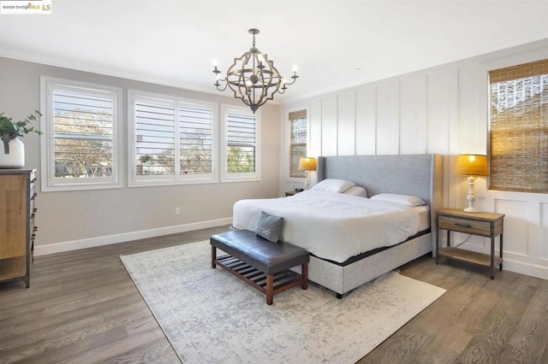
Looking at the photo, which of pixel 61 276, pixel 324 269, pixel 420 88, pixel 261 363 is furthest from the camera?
pixel 420 88

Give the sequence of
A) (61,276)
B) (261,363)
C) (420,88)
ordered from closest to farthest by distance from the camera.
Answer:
(261,363), (61,276), (420,88)

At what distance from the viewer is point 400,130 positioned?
14.1ft

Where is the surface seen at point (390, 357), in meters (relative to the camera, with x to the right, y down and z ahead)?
(0.76, 1.16, 1.84)

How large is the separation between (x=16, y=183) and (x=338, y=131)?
453 centimetres

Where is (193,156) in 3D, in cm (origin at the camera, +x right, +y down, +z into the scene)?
(-150, -47, 525)

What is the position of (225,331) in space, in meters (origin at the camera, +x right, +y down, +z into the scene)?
(-0.37, 1.13, 2.12)

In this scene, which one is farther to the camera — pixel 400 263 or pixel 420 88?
pixel 420 88

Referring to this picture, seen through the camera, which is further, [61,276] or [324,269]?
[61,276]

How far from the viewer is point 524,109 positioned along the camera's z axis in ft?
10.5

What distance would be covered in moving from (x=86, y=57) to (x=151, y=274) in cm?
303

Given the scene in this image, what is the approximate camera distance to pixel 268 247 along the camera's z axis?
2.79m

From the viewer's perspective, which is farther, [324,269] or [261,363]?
[324,269]

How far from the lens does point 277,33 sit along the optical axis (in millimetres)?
3047

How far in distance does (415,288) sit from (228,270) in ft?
6.36

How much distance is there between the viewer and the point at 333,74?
14.8 ft

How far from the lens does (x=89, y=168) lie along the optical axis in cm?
420

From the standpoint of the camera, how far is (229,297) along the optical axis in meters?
2.64

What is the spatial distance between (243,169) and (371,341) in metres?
4.40

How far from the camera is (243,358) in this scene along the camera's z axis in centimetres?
182

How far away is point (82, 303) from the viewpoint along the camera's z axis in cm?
254

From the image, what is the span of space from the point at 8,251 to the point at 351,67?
466 cm

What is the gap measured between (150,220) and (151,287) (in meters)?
2.13
